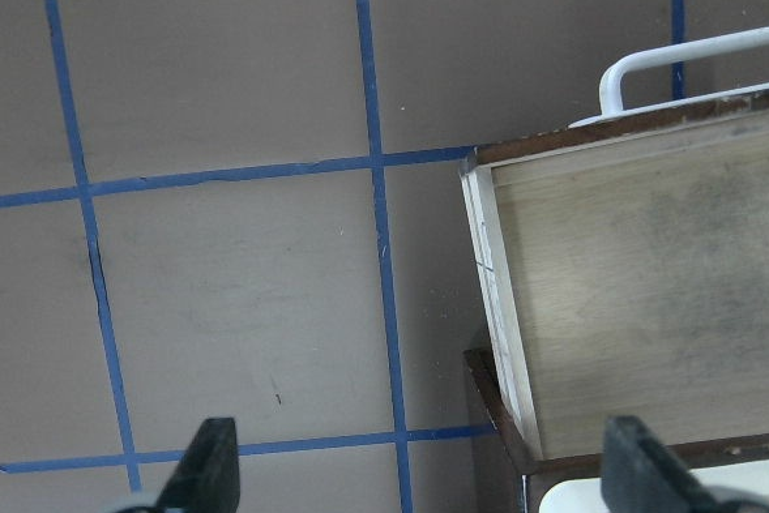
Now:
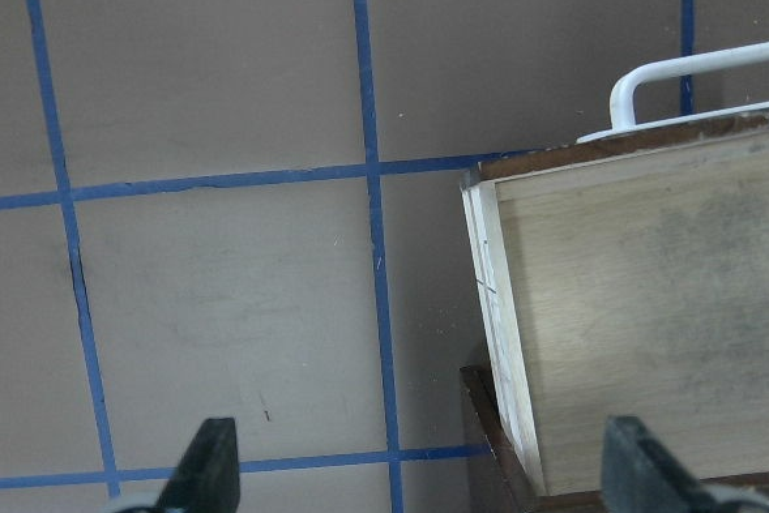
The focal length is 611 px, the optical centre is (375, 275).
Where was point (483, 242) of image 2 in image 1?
[481, 224]
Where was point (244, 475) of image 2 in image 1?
[255, 458]
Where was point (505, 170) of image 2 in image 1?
[500, 155]
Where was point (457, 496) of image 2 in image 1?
[463, 475]
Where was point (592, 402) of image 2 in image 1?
[588, 377]
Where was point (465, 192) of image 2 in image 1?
[464, 178]
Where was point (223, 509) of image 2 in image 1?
on the gripper
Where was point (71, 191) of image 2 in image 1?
[89, 186]
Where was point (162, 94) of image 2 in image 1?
[174, 92]
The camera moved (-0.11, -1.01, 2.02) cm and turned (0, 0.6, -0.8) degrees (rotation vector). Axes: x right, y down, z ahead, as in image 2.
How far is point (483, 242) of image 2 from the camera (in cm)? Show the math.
Match in image 1: (481, 224)
Lens distortion: small
Without the rotation = (481, 224) rotated by (0, -0.6, 0.8) degrees = (475, 226)
Parallax in y = 226 - 242 = -16 px
Pixels from centre = 226 - 275 = -49 px
Depth = (focal length * move down - pixels from centre * move ahead) / parallax = (611 * (-1.01) - (-49) * 2.02) / (-16) = (-617.11 - (-98.98)) / (-16) = -518.13 / (-16) = 32.4 cm
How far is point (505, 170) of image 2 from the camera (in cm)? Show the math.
Match in image 1: (500, 155)
Lens distortion: small
Without the rotation = (500, 155) rotated by (0, -0.6, 0.8) degrees = (495, 157)
Parallax in y = 157 - 170 = -13 px
Pixels from centre = 157 - 275 = -118 px
Depth = (focal length * move down - pixels from centre * move ahead) / parallax = (611 * (-1.01) - (-118) * 2.02) / (-13) = (-617.11 - (-238.36)) / (-13) = -378.75 / (-13) = 29.1 cm
